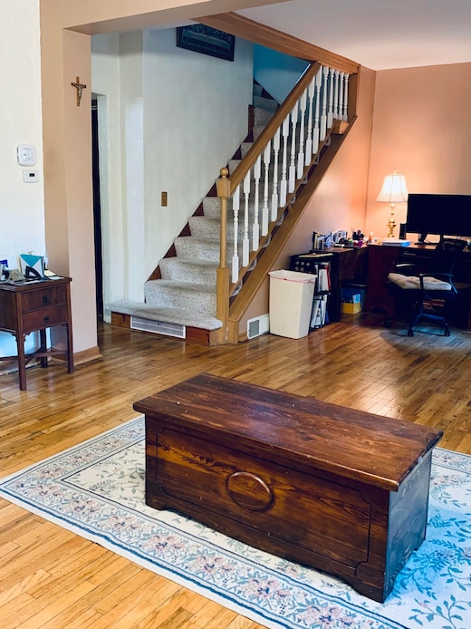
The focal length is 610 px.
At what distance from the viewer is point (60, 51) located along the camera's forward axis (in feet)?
13.2

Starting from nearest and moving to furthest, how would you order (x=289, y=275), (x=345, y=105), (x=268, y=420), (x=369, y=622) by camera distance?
(x=369, y=622)
(x=268, y=420)
(x=289, y=275)
(x=345, y=105)

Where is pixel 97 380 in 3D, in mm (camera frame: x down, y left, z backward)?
(446, 939, -4159)

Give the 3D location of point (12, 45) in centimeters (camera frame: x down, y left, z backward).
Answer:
(-175, 146, -398)

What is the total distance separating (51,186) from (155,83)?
5.61 ft

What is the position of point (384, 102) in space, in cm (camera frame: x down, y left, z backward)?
(-239, -168, -685)

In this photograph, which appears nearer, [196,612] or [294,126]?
[196,612]

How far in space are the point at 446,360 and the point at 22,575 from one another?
362 centimetres

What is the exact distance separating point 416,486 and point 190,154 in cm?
449

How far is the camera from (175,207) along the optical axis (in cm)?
588

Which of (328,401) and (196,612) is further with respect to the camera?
(328,401)

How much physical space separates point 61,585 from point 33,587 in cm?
9

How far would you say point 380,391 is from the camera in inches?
159

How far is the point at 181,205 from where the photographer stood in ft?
19.5

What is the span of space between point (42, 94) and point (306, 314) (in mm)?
2737

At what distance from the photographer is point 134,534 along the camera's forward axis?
2387 mm

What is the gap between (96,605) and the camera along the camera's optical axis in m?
2.01

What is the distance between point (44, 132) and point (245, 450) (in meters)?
3.00

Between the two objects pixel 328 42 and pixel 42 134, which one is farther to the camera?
pixel 328 42

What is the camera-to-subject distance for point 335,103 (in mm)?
6364

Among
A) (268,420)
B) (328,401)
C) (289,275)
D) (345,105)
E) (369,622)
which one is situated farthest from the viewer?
(345,105)

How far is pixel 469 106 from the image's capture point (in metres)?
6.29

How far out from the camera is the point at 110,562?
87.9 inches
